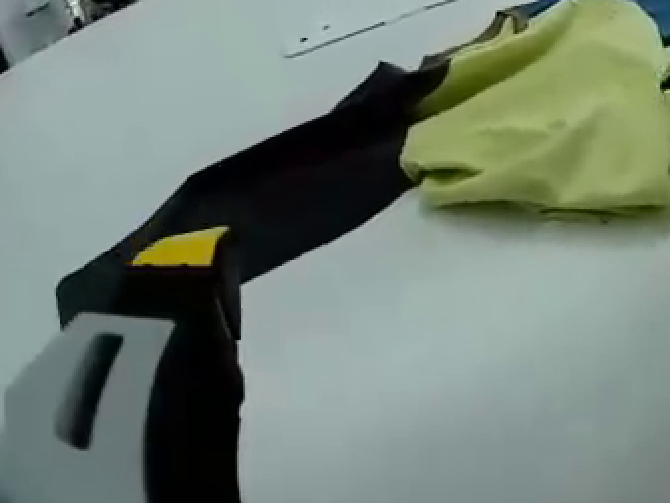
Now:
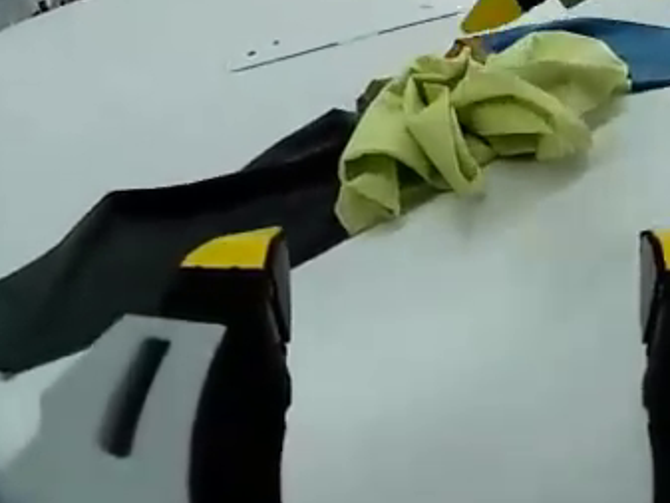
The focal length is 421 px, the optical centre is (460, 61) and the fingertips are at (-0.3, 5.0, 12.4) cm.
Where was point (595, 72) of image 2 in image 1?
[629, 32]
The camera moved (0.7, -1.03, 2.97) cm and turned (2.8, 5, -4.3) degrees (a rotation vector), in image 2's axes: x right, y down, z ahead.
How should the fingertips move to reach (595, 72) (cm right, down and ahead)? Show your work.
In image 1: (629, 32)
Lens distortion: too large to triangulate
Depth: about 33.7 cm
Right of the camera: about 11.2 cm
Down from the camera: about 1.0 cm
Offset = (right, down, depth) - fingertips = (11.2, 1.0, 33.7) - (-0.3, 5.0, 12.4) = (11.5, -4.0, 21.3) cm
Between the fingers? no
